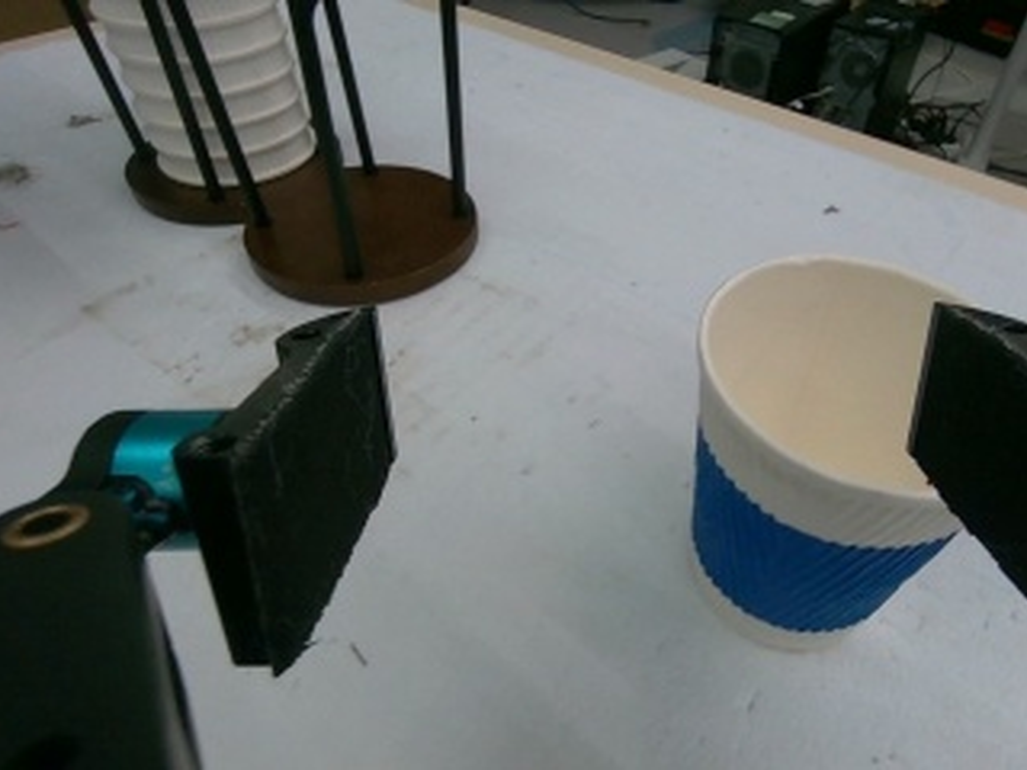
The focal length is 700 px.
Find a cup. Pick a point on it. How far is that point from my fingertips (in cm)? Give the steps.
Where the fingertips would meet: pixel (651, 425), depth: about 11.2 cm
Cup: pixel (823, 482), depth: about 13.3 cm
Ahead = object depth - fingertip depth = 13.3 - 11.2 = 2.1 cm
Right of the fingertips: about 3.5 cm
Down from the fingertips: about 1.2 cm
Distance = sqrt(ahead^2 + right^2 + down^2) = sqrt(2.1^2 + 3.5^2 + 1.2^2) = 4.3 cm
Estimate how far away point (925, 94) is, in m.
2.000
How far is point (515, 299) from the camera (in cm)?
31.2
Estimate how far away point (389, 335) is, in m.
0.291
